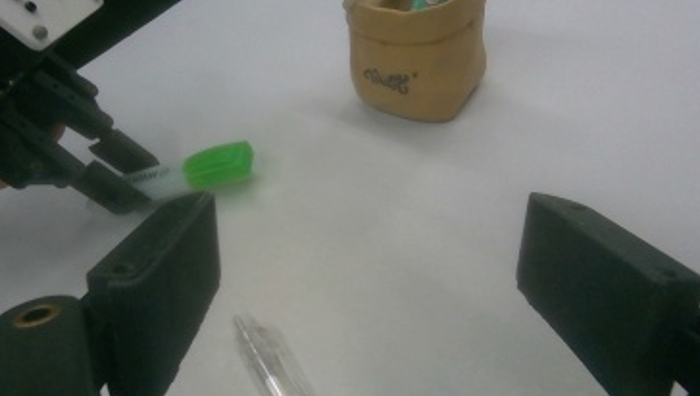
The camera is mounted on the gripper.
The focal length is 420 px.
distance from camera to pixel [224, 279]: 228 mm.
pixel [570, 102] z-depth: 249 mm.
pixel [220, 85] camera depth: 356 mm.
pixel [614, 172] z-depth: 212 mm.
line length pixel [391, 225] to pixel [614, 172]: 113 mm.
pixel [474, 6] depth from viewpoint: 216 mm.
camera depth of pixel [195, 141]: 314 mm.
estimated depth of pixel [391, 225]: 224 mm.
